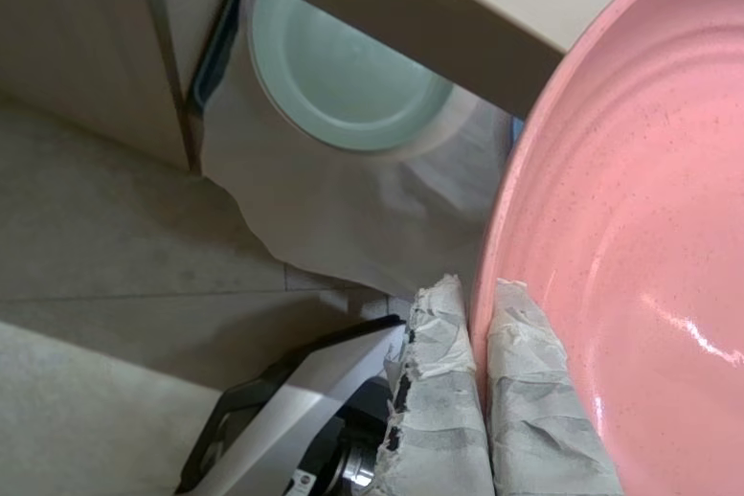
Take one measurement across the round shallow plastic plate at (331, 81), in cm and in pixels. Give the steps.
True size ≈ 17.5 cm
Endpoints: (250, 36), (422, 131)
Apparent size = √((422 - 250)² + (131 - 36)²) = 196 px
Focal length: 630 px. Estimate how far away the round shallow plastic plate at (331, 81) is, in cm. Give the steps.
Depth = focal length × true size / apparent size = 630 × 17.5 / 196 = 56.2 cm
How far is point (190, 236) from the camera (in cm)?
100.0
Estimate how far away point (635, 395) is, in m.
0.163
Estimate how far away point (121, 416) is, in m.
1.000
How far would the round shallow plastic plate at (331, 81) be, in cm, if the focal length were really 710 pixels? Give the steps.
Depth = focal length × true size / apparent size = 710 × 17.5 / 196 = 63.4 cm
